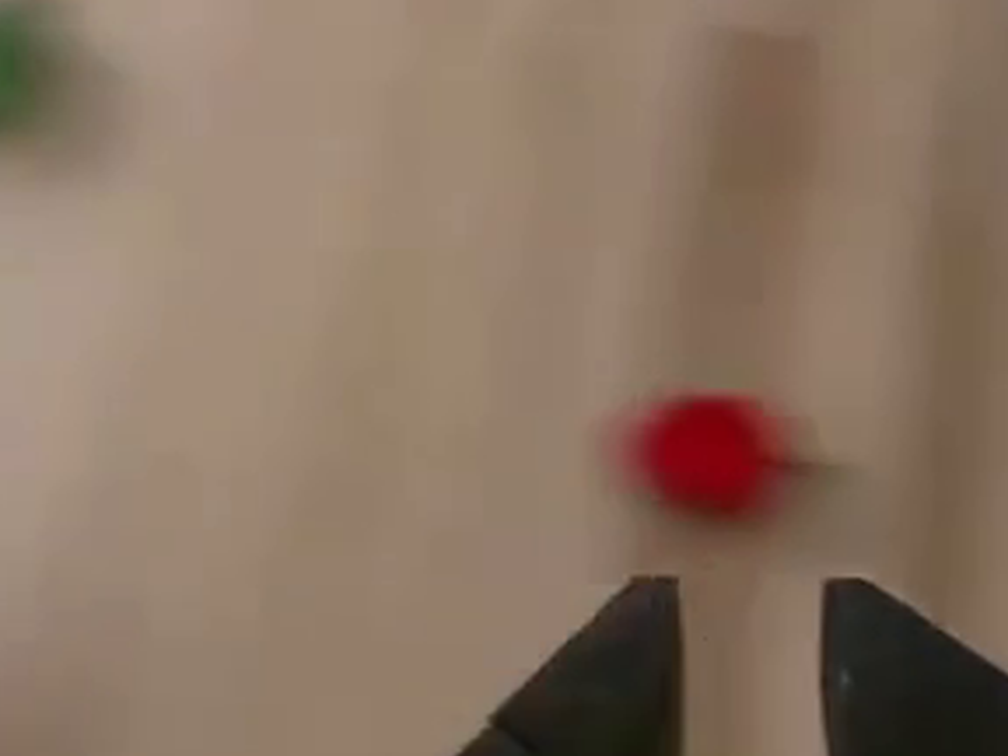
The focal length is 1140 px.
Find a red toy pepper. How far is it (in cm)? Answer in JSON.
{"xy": [708, 442], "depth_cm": 26.0}
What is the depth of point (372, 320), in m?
0.286
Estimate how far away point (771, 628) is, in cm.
26.1
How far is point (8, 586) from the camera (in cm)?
26.0
